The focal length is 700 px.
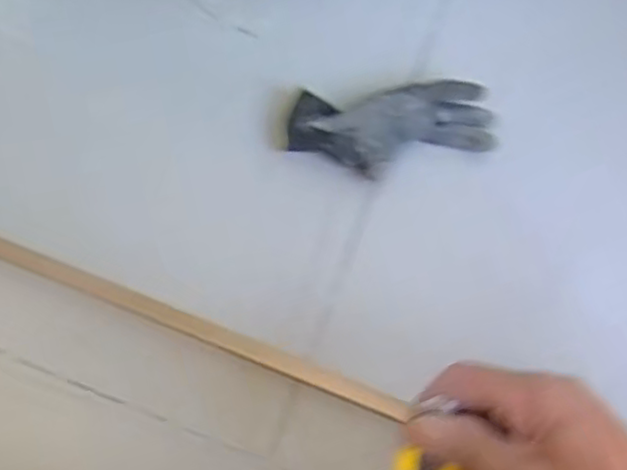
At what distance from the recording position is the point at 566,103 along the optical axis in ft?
2.257

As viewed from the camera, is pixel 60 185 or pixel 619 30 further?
pixel 60 185

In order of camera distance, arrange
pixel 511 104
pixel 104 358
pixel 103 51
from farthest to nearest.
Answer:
pixel 103 51 > pixel 511 104 > pixel 104 358

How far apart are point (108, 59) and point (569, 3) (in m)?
0.506

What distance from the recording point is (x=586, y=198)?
2.194ft

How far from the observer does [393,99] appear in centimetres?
67.1

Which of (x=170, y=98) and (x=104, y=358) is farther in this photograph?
(x=170, y=98)

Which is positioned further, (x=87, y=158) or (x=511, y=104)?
(x=87, y=158)

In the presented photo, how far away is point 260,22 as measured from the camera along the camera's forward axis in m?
0.779

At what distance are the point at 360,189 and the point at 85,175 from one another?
0.322 metres

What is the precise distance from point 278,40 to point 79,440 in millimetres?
460

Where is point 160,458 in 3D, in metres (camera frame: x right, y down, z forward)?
(-0.133, 0.194, 0.605)

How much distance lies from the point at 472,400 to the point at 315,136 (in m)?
0.388

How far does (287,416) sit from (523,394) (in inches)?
13.33

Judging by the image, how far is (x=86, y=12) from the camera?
78.3 centimetres

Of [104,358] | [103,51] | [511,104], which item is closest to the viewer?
[104,358]

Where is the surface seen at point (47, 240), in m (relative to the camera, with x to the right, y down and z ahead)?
(-0.303, 0.006, 0.791)

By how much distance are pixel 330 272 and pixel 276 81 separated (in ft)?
0.739

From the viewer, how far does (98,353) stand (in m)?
0.626

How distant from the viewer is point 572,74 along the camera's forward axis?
70.3cm

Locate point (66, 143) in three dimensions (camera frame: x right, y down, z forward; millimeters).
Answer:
(-282, -104, 794)

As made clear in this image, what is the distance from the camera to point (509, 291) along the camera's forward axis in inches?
26.92

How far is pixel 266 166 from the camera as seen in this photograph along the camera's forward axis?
0.719 meters
